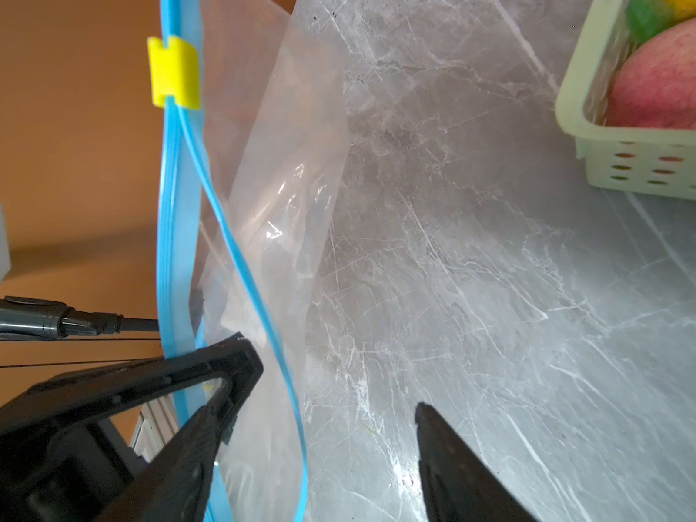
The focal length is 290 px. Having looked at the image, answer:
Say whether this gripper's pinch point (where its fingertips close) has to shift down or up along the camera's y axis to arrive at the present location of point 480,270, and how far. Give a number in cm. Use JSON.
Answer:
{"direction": "up", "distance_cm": 4.3}

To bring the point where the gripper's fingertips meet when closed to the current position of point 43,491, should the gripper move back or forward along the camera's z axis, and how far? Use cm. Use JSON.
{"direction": "back", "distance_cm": 2.2}

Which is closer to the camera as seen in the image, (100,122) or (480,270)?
(480,270)

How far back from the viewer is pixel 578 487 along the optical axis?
0.187m

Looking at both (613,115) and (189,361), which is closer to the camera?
(189,361)

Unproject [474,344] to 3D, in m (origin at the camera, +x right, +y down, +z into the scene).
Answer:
(0.091, 0.057, 0.228)

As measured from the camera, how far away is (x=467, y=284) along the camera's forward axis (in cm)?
23.8

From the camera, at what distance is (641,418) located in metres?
0.179

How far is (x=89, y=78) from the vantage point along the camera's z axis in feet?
1.062

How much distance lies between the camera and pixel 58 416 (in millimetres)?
78

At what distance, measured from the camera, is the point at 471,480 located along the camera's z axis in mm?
68

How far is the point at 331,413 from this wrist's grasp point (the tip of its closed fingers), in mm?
208

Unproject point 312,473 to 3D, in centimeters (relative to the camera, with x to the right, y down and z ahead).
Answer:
(-3.6, 19.1, 28.5)

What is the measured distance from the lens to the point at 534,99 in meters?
0.235

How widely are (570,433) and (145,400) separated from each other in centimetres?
22.9

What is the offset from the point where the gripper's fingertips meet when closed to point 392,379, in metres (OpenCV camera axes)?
(0.047, 0.045, 0.162)

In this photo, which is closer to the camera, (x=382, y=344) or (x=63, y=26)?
(x=382, y=344)

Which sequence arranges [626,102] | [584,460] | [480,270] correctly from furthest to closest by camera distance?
[480,270] → [584,460] → [626,102]

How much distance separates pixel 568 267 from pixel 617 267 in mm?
22

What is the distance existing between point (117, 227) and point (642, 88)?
53.6 centimetres

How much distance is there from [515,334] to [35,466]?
0.806 feet

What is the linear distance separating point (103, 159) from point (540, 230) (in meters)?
0.495

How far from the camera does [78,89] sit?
318mm

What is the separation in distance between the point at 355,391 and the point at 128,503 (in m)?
0.234

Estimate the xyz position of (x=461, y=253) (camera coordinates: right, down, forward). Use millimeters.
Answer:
(88, -6, 245)

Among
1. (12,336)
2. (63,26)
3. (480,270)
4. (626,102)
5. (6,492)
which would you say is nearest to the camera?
(6,492)

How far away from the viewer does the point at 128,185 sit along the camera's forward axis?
0.388 meters
